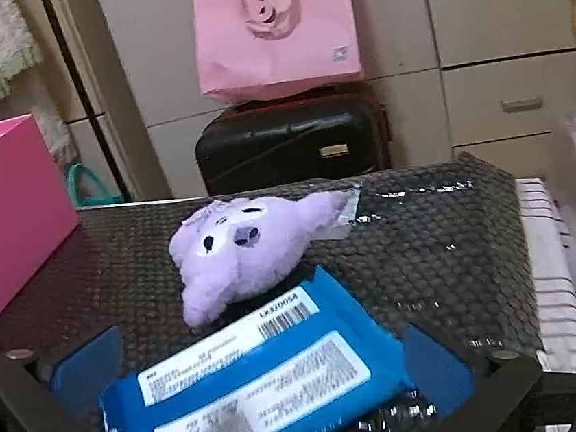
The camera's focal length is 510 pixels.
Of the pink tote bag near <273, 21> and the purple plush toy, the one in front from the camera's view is the purple plush toy.
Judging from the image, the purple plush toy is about ten centimetres long.
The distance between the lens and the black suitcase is eighty-nine centimetres.
